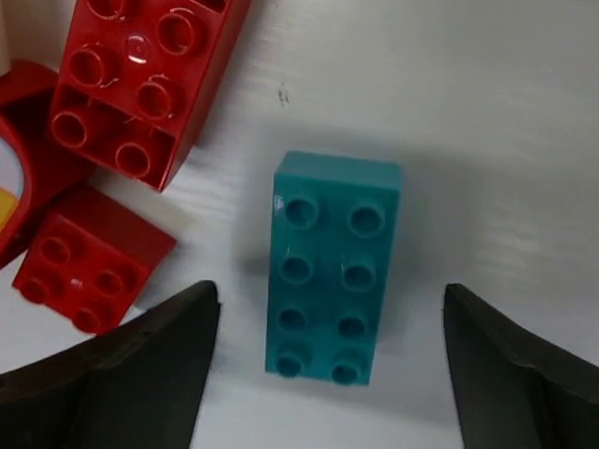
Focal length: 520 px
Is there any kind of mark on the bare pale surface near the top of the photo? A small dark scuff
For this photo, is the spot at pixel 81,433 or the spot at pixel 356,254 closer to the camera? The spot at pixel 81,433 is closer to the camera.
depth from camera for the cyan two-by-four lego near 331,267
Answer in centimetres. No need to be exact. About 13 centimeters from the camera.
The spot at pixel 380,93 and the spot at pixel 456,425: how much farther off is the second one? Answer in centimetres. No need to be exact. The spot at pixel 456,425 is farther by 4 centimeters.
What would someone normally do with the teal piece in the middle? Build things by snapping bricks together
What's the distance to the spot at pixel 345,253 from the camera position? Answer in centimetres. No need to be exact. 13 centimeters from the camera.
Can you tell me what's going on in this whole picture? A teal toy brick with two rows of four studs sits on a pale, slightly shiny surface, between two dark gripper fingers that reach in from the bottom. Red toy bricks and a rounded red piece are gathered on the left, partly cut off by the edge. The right side of the surface is mostly empty.
